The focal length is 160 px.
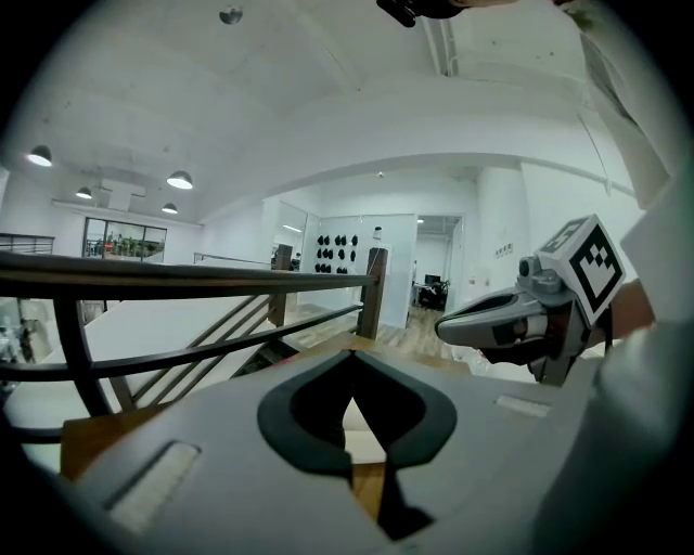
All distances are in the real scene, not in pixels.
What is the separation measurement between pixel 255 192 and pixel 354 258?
95.00 inches

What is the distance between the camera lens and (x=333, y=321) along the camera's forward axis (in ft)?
10.42

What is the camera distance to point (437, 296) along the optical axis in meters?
5.14

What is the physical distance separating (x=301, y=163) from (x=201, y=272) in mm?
2185

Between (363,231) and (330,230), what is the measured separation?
935mm

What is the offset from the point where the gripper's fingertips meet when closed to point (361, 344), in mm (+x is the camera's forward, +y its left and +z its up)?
(593, -44, -261)

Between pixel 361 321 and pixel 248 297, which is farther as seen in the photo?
pixel 248 297

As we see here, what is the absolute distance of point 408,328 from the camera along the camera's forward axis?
320.6cm

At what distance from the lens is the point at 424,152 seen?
46.59 inches

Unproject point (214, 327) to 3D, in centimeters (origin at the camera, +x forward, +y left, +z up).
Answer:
(144.2, 148.6, -58.5)

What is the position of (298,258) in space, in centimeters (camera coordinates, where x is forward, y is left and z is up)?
(409.1, 132.3, 41.4)

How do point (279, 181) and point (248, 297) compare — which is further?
point (279, 181)

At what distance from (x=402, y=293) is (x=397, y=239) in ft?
3.73

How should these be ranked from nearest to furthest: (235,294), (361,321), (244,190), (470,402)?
(470,402) → (235,294) → (361,321) → (244,190)

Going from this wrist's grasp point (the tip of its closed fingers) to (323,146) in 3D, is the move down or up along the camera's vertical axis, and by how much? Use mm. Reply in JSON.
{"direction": "up", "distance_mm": 1651}

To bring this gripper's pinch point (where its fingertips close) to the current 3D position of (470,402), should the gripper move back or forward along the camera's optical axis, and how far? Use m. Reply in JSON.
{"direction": "back", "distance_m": 0.066}

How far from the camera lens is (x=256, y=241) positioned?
110.68 inches

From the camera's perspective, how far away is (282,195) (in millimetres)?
3052

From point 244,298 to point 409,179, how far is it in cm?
374.1

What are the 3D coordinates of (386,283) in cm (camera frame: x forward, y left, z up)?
(339.0, -76.6, -18.8)

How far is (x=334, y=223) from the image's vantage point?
4.03m

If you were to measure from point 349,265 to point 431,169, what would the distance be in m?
2.71

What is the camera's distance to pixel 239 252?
308.6cm

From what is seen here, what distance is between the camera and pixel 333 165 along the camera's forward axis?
1652mm

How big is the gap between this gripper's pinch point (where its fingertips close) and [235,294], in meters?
0.45

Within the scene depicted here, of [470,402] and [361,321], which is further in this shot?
[361,321]

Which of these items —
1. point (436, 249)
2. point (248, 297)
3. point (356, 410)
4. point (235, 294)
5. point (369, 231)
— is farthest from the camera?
point (436, 249)
